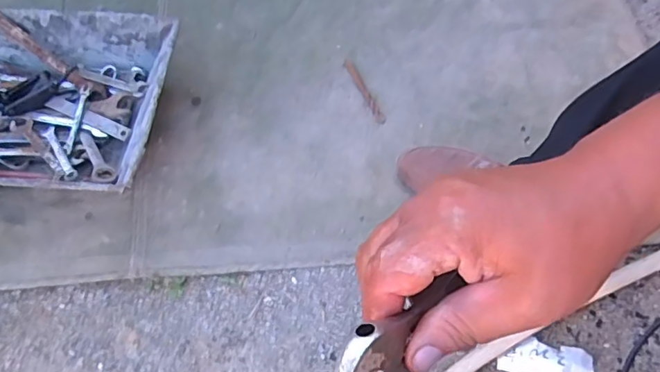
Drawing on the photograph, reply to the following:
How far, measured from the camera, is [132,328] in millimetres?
721

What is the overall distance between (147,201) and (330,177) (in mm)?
272

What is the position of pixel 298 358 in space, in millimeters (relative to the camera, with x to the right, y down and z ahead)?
(-41, 225, 698)

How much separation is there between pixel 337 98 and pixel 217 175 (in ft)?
0.723

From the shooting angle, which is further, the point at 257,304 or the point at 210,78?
the point at 210,78

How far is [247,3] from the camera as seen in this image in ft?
3.218

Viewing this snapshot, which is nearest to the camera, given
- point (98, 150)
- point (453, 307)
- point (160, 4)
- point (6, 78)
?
point (453, 307)

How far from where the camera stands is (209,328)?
2.358 feet

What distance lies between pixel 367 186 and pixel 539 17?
428mm

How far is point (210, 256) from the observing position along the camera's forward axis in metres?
0.752

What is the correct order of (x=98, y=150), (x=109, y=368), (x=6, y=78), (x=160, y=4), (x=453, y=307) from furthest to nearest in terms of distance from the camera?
(x=160, y=4)
(x=6, y=78)
(x=98, y=150)
(x=109, y=368)
(x=453, y=307)

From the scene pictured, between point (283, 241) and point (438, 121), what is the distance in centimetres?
29.6

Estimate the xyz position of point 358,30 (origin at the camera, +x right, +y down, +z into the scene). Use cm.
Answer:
(4.6, -25.8, 88.3)

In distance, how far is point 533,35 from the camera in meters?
0.887

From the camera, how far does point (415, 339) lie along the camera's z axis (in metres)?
0.244

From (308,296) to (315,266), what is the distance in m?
0.041

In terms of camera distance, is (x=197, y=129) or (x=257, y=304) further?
(x=197, y=129)

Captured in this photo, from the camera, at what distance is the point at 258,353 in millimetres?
702

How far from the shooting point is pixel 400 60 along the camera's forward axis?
0.879 metres

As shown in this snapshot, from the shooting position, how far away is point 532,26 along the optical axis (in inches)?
35.31

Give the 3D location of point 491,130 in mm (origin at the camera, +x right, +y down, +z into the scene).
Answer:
(242, -84, 799)

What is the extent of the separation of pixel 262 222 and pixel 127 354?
0.248 m

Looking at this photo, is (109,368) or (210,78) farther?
(210,78)
